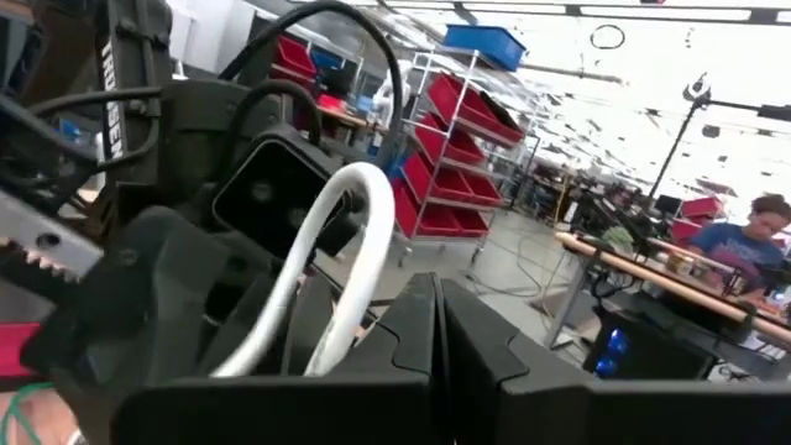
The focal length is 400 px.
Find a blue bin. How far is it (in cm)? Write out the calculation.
Position in the image: (490, 38)
Edge pixels: (447, 26), (522, 56)
Size in the image = sqrt((522 - 447)^2 + (56 - 26)^2) = 81 px
Actual size ≈ 63.0 cm
Depth = focal length * actual size / size in the image = 400 * 63.0 / 81 = 311.1 cm
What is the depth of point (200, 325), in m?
0.118
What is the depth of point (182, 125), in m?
0.210
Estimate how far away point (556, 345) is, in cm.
269.4
